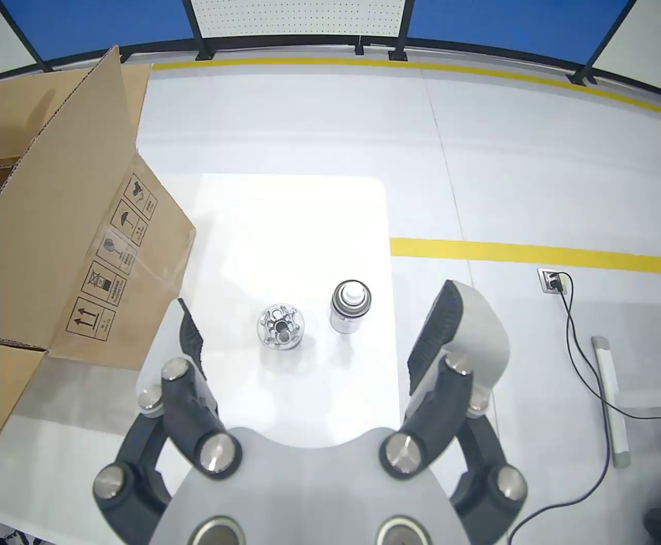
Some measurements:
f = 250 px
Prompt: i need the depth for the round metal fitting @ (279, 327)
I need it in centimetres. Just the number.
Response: 30.2

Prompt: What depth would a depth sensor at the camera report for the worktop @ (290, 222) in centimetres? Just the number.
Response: 42.7

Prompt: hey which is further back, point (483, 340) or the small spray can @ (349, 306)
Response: small spray can @ (349, 306)

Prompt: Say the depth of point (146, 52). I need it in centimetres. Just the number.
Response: 180.9

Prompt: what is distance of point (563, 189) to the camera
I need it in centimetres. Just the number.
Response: 131.0

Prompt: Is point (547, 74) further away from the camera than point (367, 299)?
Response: Yes

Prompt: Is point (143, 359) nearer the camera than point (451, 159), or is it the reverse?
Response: point (143, 359)

